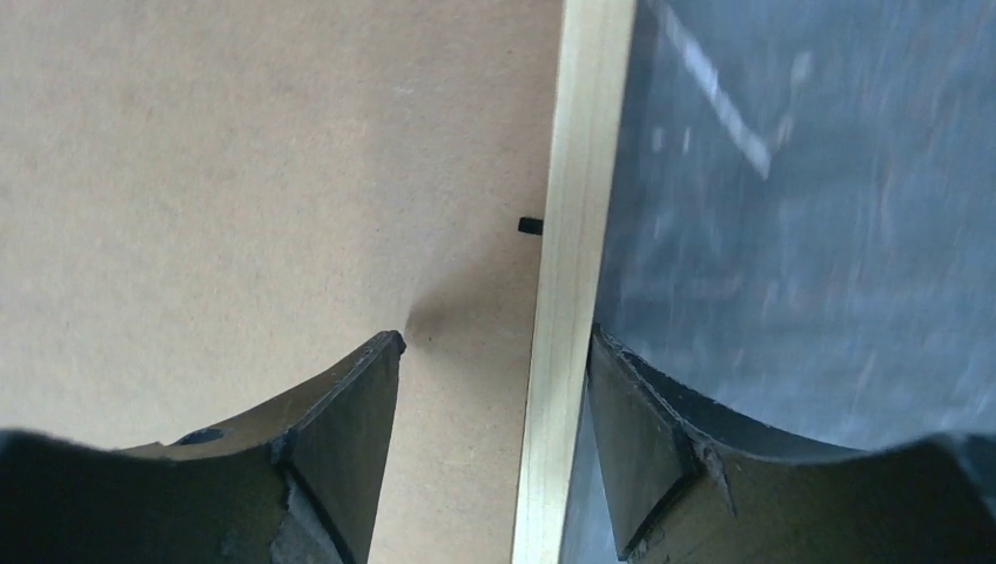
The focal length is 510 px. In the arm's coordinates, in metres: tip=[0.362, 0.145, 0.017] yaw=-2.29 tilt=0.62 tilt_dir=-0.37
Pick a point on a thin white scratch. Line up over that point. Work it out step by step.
Thin white scratch: at (752, 146)
Going straight down, the gripper lands at: (498, 327)
Offset right in the image ≈ 0.065 m
Offset up in the image ≈ 0.056 m
Image right, in the arm's axes = (cos(yaw), sin(yaw)) = (cos(-2.29), sin(-2.29)) = (-0.659, -0.752)
Image up, in the arm's axes = (-sin(yaw), cos(yaw)) = (0.752, -0.659)
Move = offset right · image right + offset up · image up = 0.065 · (-0.659, -0.752) + 0.056 · (0.752, -0.659) = (-0.001, -0.086) m
Goal = tip + move = (0.362, 0.145) + (-0.001, -0.086) = (0.361, 0.059) m
Distance to move = √((-0.001)² + (-0.086)²) = 0.086 m
Lined up already (within 0.02 m)? 0.086 ≥ 0.02, so no
